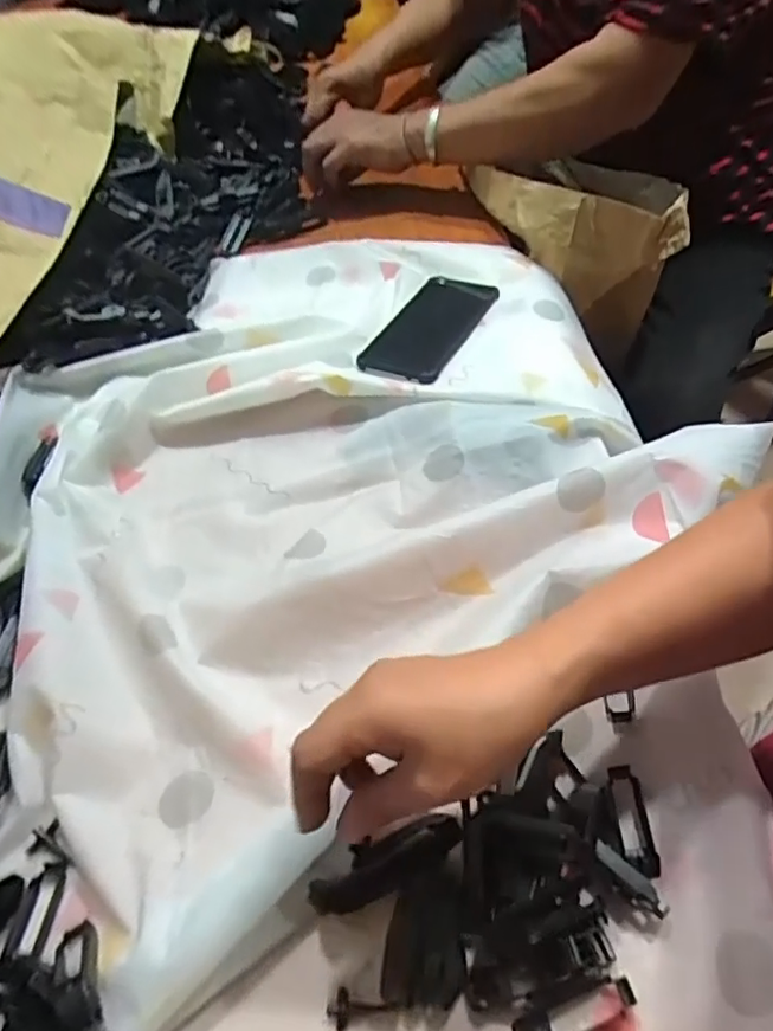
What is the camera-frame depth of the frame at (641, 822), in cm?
35.9
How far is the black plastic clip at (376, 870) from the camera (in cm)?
33.6
